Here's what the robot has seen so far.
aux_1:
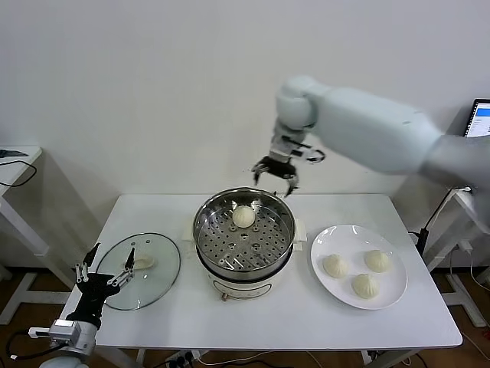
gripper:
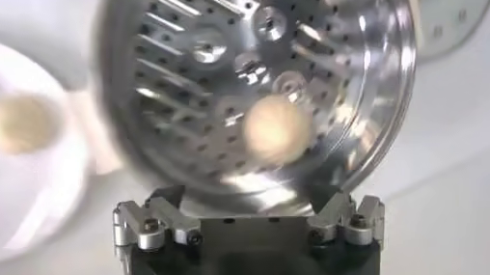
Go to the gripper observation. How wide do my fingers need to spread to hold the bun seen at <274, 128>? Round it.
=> 8cm
